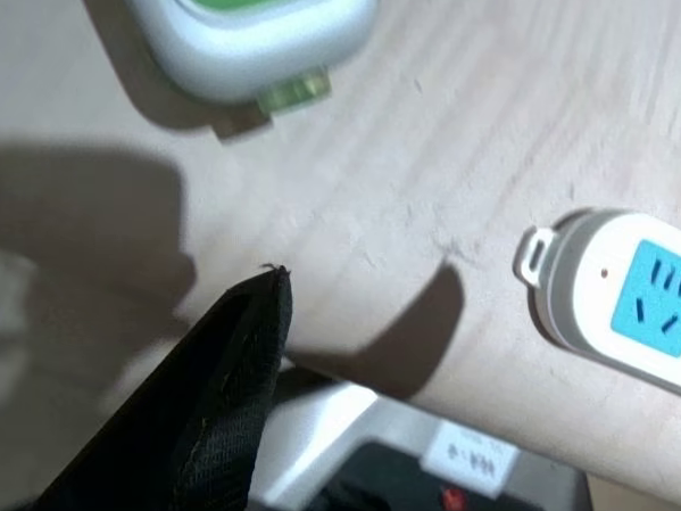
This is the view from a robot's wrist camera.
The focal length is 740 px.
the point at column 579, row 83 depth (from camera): 0.264 metres
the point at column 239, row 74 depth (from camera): 0.158 metres
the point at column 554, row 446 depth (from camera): 0.285 metres
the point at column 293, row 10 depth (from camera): 0.154 metres
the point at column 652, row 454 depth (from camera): 0.288 metres
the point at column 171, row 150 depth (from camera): 0.233 metres
